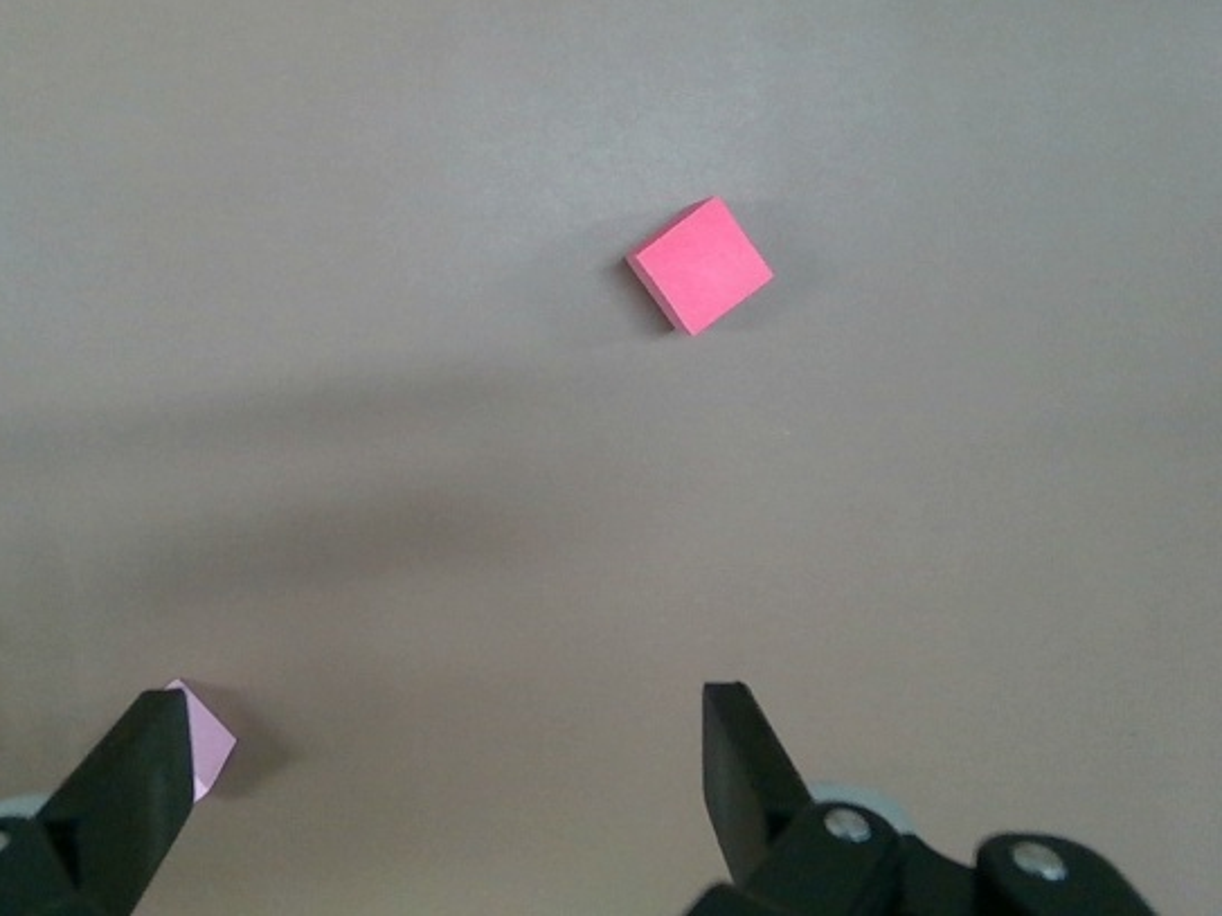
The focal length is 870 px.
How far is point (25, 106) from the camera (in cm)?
55.6
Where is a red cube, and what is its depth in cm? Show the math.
Position in the image: (703, 264)
Endpoints: (655, 300), (745, 233)
Size in pixels = sqrt((745 - 655)^2 + (300 - 233)^2) = 112 px
Real size: about 6.5 cm
Distance = focal length * real size / size in pixels = 870 * 6.5 / 112 = 50.5 cm
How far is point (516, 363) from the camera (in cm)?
57.4
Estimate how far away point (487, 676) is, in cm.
60.6
